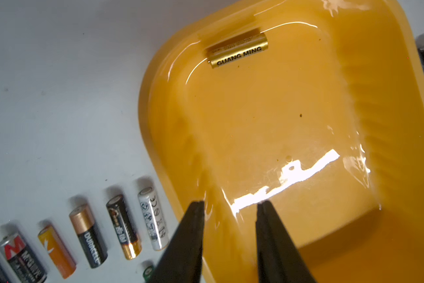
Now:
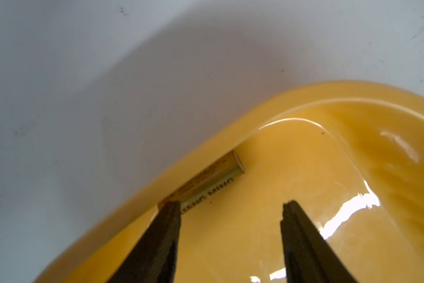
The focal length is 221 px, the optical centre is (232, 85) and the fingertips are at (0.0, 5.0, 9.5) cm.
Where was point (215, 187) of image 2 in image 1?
[248, 50]
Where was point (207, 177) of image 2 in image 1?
[244, 42]
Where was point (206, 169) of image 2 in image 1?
[242, 35]
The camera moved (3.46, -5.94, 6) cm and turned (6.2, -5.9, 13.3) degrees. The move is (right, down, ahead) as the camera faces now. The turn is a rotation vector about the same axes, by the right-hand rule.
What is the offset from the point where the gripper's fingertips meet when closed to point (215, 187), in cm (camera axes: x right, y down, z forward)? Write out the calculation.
In image 1: (248, 50)
Lens distortion: small, but non-square pixels can throw off triangulation
Estimated depth ~ 11.2 cm
Right of the camera ~ -0.9 cm
Down from the camera ~ 4.8 cm
Offset = (right, down, depth) - fingertips = (-0.9, 4.8, 11.2) - (0.0, 5.0, 9.5) = (-0.9, -0.2, 1.7) cm
Is that point where the fingertips would close? no
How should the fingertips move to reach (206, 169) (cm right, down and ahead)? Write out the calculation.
In image 1: (242, 35)
Lens distortion: small, but non-square pixels can throw off triangulation
Estimated depth ~ 11.4 cm
Right of the camera ~ -1.3 cm
Down from the camera ~ 4.1 cm
Offset = (right, down, depth) - fingertips = (-1.3, 4.1, 11.4) - (0.0, 5.0, 9.5) = (-1.3, -0.9, 1.9) cm
Is that point where the fingertips would close? no
